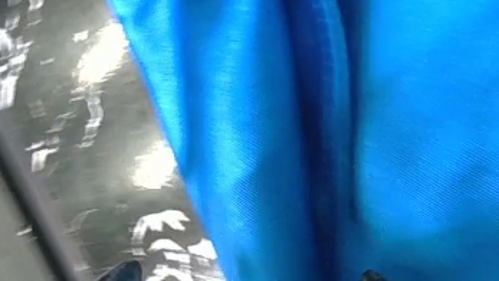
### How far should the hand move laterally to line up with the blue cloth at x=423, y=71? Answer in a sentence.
With respect to the gripper tips, the lateral displacement of the blue cloth at x=423, y=71 is 4.1 cm right.

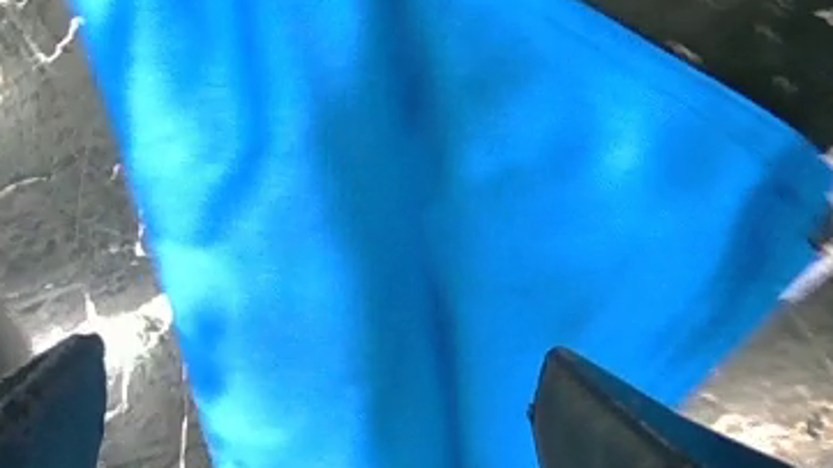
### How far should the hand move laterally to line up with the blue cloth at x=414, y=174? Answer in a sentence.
With respect to the gripper tips, the lateral displacement of the blue cloth at x=414, y=174 is 2.1 cm right.

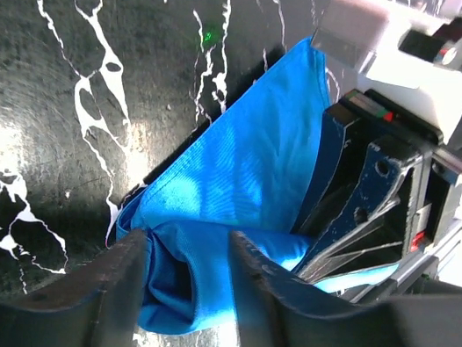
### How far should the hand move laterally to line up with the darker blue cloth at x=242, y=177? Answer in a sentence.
With respect to the gripper tips, the lateral displacement of the darker blue cloth at x=242, y=177 is 3.2 cm right.

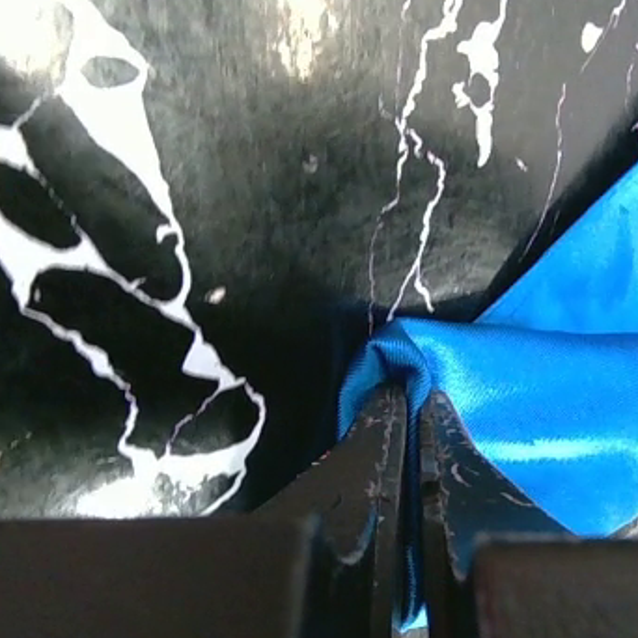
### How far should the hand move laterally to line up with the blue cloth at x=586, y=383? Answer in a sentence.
With respect to the gripper tips, the lateral displacement of the blue cloth at x=586, y=383 is 4.1 cm right.

